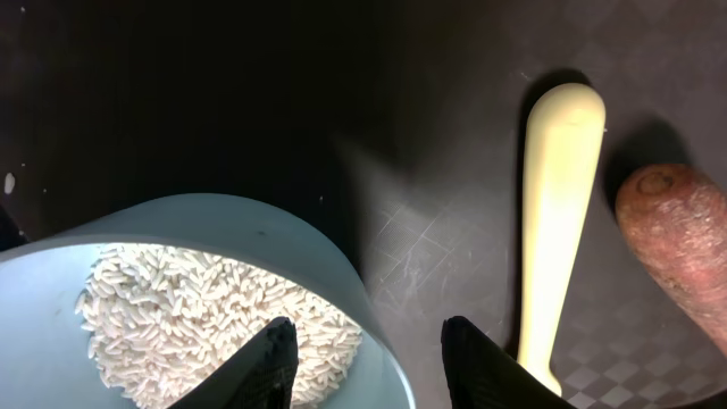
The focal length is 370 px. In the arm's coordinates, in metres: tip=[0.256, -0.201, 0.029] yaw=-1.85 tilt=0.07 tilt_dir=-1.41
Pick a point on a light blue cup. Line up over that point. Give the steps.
Light blue cup: pixel (36, 336)
Where the gripper would land: (357, 260)
Gap right in the image ≈ -0.091 m
Gap up in the image ≈ -0.008 m
Image right, in the arm's axes = (cos(yaw), sin(yaw)) = (cos(-1.85), sin(-1.85)) = (-0.276, -0.961)
Image up, in the arm's axes = (-sin(yaw), cos(yaw)) = (0.961, -0.276)
Move = gap right · image right + gap up · image up = -0.091 · (-0.276, -0.961) + (-0.008) · (0.961, -0.276) = (0.017, 0.090) m
Goal = tip + move = (0.256, -0.201) + (0.017, 0.090) = (0.273, -0.111) m
Distance to move = √(0.017² + 0.090²) = 0.092 m
Lined up to begin with (within 0.02 m)? 0.092 ≥ 0.02, so no
